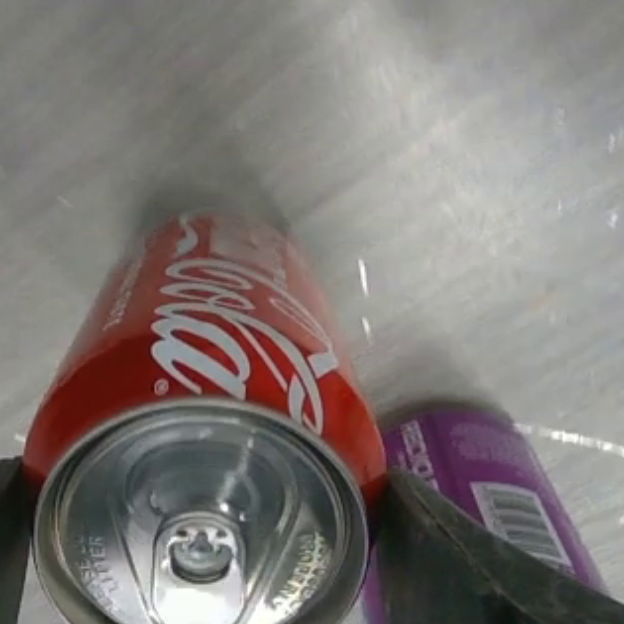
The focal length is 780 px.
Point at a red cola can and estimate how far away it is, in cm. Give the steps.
Position in the image: (205, 450)
Edge pixels: (39, 412), (382, 484)
Apparent size = √((382 − 39)² + (484 − 412)²) = 350 px
True size ≈ 5.8 cm
Distance = focal length × true size / apparent size = 780 × 5.8 / 350 = 12.9 cm
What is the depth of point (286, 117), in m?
0.220
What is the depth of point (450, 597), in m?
0.094
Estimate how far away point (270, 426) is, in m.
0.122
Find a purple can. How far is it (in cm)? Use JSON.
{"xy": [466, 450], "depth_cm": 22.9}
